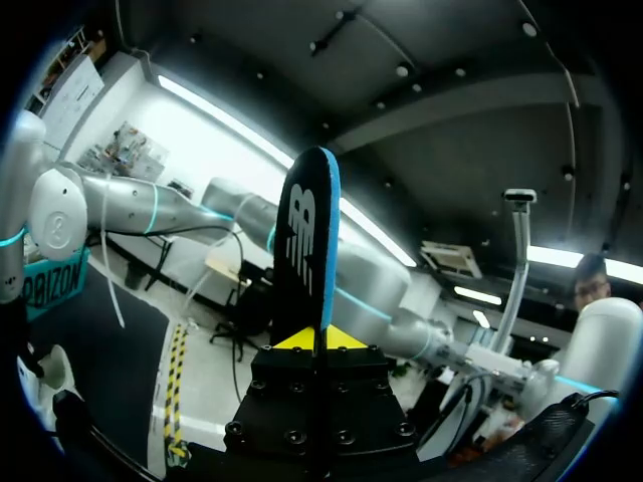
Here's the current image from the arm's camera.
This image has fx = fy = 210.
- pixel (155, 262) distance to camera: 7.6ft
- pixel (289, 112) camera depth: 8.9ft
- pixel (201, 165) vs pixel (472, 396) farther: pixel (201, 165)
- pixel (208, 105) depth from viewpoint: 6.9ft
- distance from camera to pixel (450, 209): 10.1ft
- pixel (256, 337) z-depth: 8.8ft
